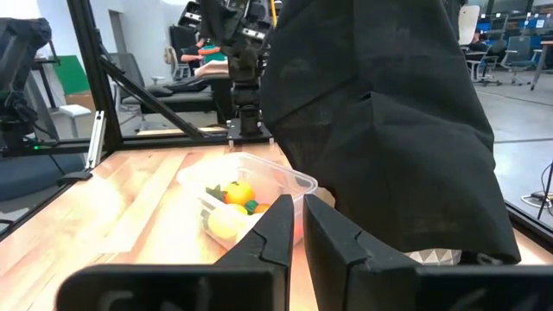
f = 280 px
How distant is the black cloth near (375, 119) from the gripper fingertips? About 202 millimetres straight-line.
